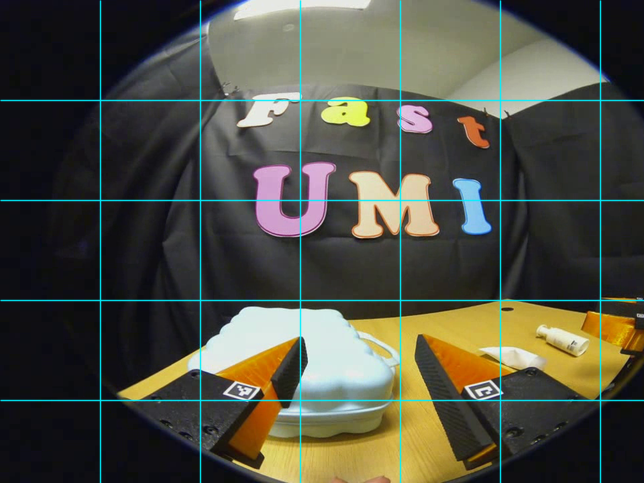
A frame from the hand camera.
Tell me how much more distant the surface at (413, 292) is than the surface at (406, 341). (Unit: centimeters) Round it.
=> 26 cm
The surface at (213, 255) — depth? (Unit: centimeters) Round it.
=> 78 cm
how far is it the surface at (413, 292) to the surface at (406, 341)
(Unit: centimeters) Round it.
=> 30 cm
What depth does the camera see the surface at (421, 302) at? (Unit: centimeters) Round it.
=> 74 cm
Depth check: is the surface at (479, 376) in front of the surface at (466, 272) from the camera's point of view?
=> Yes
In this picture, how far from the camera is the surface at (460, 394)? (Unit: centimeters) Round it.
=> 5 cm
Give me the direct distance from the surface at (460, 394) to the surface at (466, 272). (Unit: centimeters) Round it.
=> 87 cm
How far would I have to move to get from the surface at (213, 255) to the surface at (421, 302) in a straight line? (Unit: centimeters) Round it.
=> 85 cm
